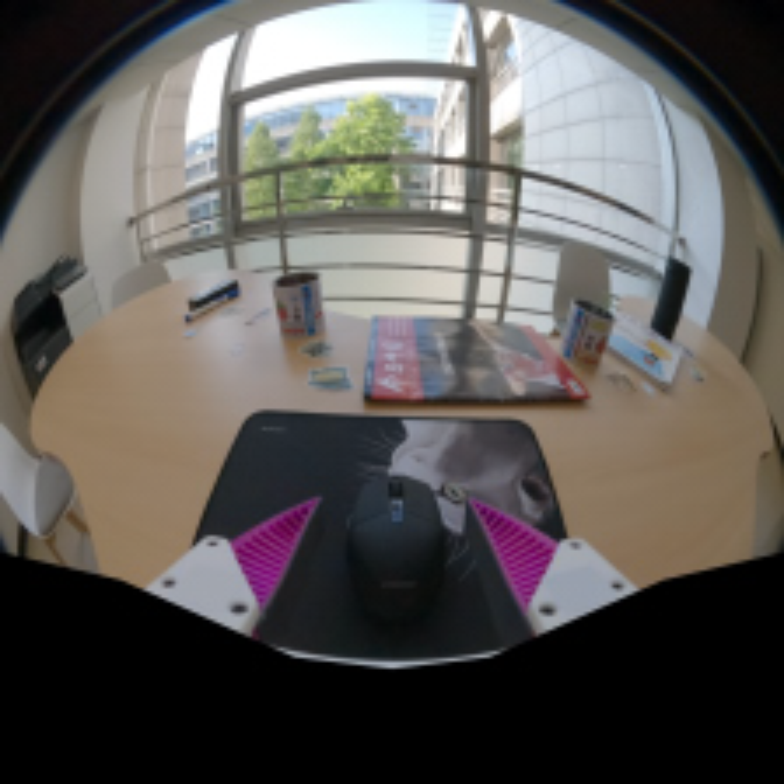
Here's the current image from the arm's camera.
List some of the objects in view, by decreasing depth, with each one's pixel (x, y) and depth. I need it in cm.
- white chair: [582, 267], 111.8 cm
- black eraser: [222, 288], 57.6 cm
- small card: [320, 348], 41.6 cm
- printed cup: [299, 295], 40.4 cm
- red magazine: [407, 358], 38.7 cm
- printed cup: [586, 330], 36.5 cm
- small card: [337, 376], 36.4 cm
- black mouse pad: [274, 463], 25.5 cm
- black computer mouse: [397, 540], 15.9 cm

